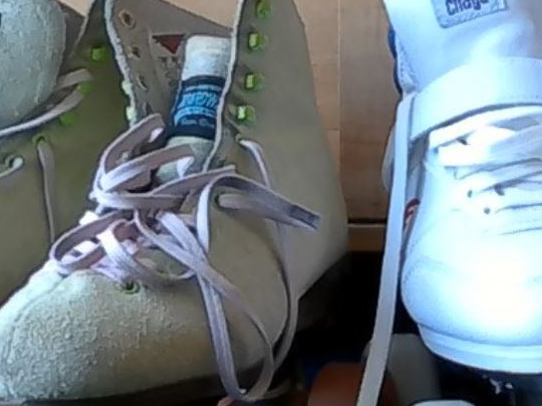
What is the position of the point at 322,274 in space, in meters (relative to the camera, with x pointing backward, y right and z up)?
(-0.68, 0.03, -0.04)

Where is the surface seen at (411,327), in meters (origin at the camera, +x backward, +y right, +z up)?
(-0.88, 0.11, -0.09)

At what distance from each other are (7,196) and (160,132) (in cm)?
9

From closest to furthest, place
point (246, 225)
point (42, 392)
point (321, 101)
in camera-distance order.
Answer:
point (42, 392)
point (246, 225)
point (321, 101)

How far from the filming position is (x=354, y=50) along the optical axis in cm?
83

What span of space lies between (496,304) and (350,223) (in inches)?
11.8

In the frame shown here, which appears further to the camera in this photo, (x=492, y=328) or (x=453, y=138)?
(x=453, y=138)

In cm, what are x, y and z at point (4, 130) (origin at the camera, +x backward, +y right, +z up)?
(-66, -15, 4)

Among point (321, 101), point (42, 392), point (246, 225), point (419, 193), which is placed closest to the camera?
point (42, 392)

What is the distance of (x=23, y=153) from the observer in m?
0.67

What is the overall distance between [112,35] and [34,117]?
2.6 inches

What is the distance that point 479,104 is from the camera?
2.17 feet

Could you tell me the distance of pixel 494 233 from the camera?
59cm

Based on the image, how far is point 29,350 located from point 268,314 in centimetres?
13

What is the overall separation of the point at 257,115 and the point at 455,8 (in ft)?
0.47

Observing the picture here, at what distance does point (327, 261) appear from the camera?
683 millimetres

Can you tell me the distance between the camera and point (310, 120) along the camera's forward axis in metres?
0.69

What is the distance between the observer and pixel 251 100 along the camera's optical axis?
2.09ft

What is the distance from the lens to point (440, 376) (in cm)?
69

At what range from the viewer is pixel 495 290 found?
545 millimetres

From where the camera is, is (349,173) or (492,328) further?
(349,173)

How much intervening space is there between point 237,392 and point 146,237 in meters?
0.08

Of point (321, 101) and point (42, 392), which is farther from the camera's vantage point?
point (321, 101)
